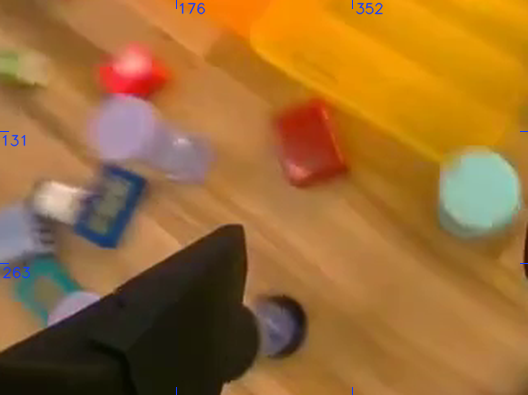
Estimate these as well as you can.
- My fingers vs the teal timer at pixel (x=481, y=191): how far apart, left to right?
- right 0.066 m
